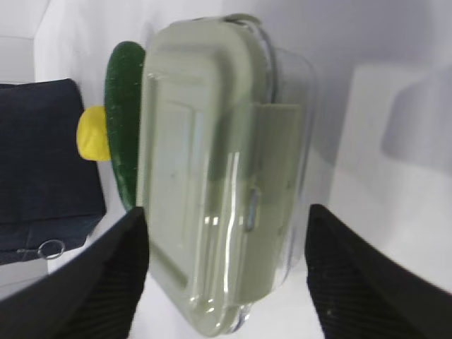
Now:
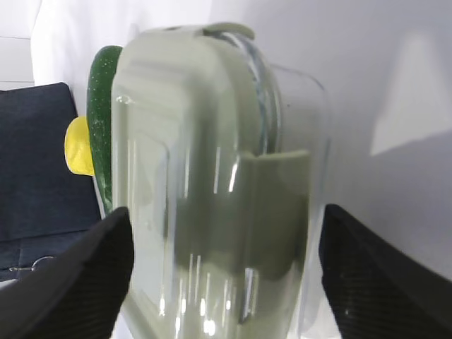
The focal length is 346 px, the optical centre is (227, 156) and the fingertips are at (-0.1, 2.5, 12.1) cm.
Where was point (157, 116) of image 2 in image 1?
[185, 85]
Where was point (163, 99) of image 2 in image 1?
[193, 70]
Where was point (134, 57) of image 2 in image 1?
[166, 42]
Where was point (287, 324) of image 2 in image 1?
[281, 241]
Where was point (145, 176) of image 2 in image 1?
[171, 134]
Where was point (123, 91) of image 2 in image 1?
[154, 69]
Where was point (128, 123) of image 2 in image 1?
[159, 94]
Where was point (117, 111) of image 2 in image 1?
[148, 86]
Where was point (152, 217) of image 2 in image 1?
[177, 166]
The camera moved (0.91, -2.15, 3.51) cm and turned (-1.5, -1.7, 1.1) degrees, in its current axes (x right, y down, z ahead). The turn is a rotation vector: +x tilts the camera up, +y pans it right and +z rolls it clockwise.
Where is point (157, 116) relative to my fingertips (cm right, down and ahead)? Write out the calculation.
Same point in image 1: (185, 85)
Lens distortion: small
With the camera's turn undone = (185, 85) rotated by (1.5, 1.7, -1.1) degrees = (194, 76)
Disparity in y = 76 − 116 = -40 px
Pixels from centre = 76 − 156 = -80 px
Depth = (focal length × move down − pixels from centre × move ahead) / disparity = (346 × (-2.15) − (-80) × 3.51) / (-40) = (-743.9 − (-280.8)) / (-40) = -463.1 / (-40) = 11.6 cm
Right of the camera = (x − centre x) × depth / focal length = (157 − 227) × 11.6 / 346 = -2.3 cm
Down from the camera = (y − centre y) × depth / focal length = (116 − 156) × 11.6 / 346 = -1.3 cm
Offset = (right, down, depth) − fingertips = (-2.3, -1.3, 11.6) − (-0.1, 2.5, 12.1) = (-2.2, -3.8, -0.5) cm
Between the fingers? no
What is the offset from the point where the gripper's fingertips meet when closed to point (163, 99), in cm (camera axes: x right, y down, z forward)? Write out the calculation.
Same point in image 1: (193, 70)
Lens distortion: small
With the camera's turn undone = (193, 70) rotated by (1.5, 1.7, -1.1) degrees = (201, 61)
Disparity in x = 201 − 163 = 38 px
Pixels from centre = 201 − 227 = -26 px
Depth = (focal length × move right − pixels from centre × move ahead) / disparity = (346 × 0.91 − (-26) × 3.51) / 38 = (314.86 − (-91.26)) / 38 = 406.12 / 38 = 10.7 cm
Right of the camera = (x − centre x) × depth / focal length = (163 − 227) × 10.7 / 346 = -2.0 cm
Down from the camera = (y − centre y) × depth / focal length = (99 − 156) × 10.7 / 346 = -1.8 cm
Offset = (right, down, depth) − fingertips = (-2.0, -1.8, 10.7) − (-0.1, 2.5, 12.1) = (-1.9, -4.3, -1.4) cm
Between the fingers? no
